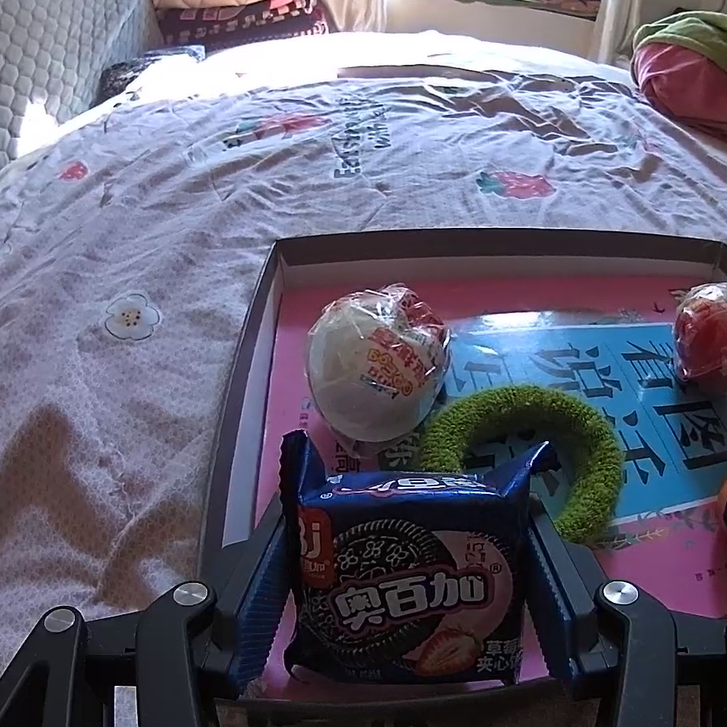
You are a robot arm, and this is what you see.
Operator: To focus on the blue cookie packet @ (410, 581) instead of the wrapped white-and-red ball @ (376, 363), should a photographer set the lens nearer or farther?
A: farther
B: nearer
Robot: B: nearer
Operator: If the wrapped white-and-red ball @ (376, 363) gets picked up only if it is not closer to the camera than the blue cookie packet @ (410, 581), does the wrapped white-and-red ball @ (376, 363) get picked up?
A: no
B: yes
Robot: B: yes
